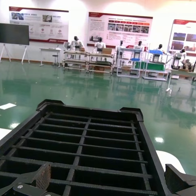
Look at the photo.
camera range to the dark display screen located at <13, 33>: 23 ft
camera-to-point <75, 43> distance: 23 ft
point <75, 37> z distance from camera: 23 ft
dist the dark display screen located at <13, 33> to point <68, 68>: 9 ft
camera-to-point <60, 11> distance: 23 ft
larger camera distance point <68, 68> or point <141, 155>: point <68, 68>
estimated depth of point <87, 39>: 24 ft
direct distance point <75, 37>–point <141, 155>: 24 ft
